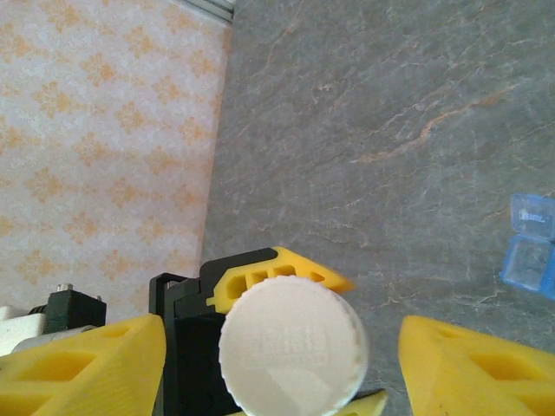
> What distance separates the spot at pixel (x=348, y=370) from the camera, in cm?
9.4 centimetres, roughly.
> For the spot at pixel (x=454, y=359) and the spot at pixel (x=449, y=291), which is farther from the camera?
The spot at pixel (x=449, y=291) is the farther one.
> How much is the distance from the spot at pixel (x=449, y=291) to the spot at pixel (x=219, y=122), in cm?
Looks like 52.6 centimetres.
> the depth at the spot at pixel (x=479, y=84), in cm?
The camera is 30.9 centimetres from the spot at pixel (x=479, y=84).
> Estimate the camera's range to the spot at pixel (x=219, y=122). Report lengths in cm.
68.5 centimetres, roughly.
